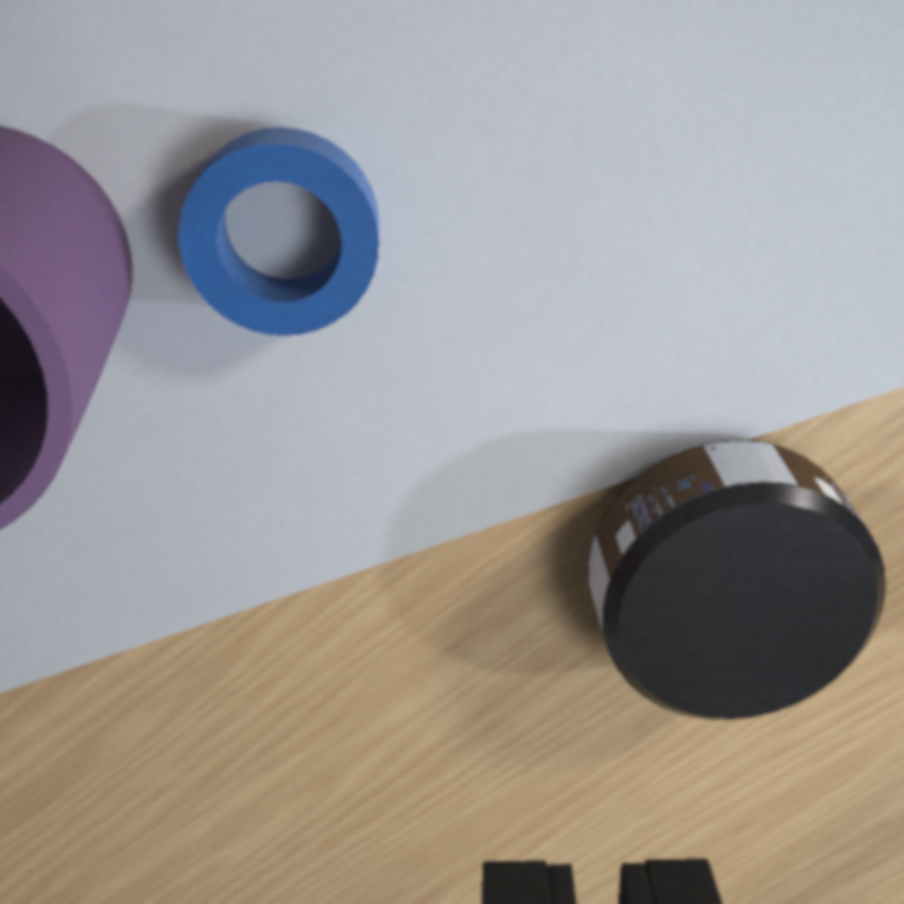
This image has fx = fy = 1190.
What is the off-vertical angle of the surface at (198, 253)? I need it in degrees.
About 90°.
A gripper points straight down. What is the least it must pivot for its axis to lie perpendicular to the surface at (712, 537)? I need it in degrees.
About 0°.
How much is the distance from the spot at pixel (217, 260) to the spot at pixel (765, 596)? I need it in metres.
About 0.18 m.
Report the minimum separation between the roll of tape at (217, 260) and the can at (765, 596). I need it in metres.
About 0.10 m.
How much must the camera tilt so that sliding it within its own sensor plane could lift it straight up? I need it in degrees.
About 63°.
